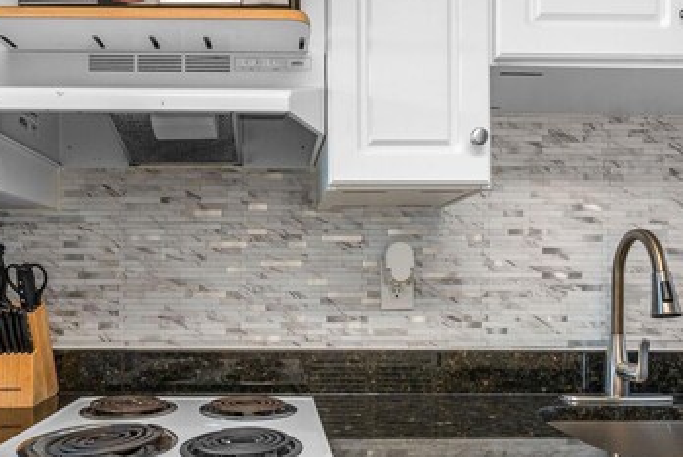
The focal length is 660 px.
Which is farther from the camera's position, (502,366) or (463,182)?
(502,366)

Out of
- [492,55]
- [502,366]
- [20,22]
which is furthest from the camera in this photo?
[502,366]

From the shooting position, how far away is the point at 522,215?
67.3 inches

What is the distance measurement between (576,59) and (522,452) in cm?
78

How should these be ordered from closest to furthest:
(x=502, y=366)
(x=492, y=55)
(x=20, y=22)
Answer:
(x=20, y=22) → (x=492, y=55) → (x=502, y=366)

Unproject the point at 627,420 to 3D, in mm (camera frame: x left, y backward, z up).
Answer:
(-660, -1554, -451)

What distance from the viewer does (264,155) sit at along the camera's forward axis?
163 cm

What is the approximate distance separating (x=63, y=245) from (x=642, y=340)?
1.41 meters

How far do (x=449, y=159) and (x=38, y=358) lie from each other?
38.9 inches

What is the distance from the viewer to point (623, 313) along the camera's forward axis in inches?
64.1

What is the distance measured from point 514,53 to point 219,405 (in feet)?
3.07

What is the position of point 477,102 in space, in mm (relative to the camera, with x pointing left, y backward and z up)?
(-262, -1355, 243)

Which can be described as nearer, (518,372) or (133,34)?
(133,34)

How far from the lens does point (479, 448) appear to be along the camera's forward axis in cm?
113

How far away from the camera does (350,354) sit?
5.31ft

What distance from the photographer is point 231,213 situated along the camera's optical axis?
1638 millimetres

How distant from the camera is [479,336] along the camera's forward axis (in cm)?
167

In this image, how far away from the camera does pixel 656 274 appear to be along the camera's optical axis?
1.46m

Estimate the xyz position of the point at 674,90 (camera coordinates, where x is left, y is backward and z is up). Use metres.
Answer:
(-0.73, -1.58, 0.30)

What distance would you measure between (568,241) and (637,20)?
541 mm

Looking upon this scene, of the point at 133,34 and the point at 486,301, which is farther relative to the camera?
the point at 486,301

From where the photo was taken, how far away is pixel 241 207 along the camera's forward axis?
164cm

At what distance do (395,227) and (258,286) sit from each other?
0.37m
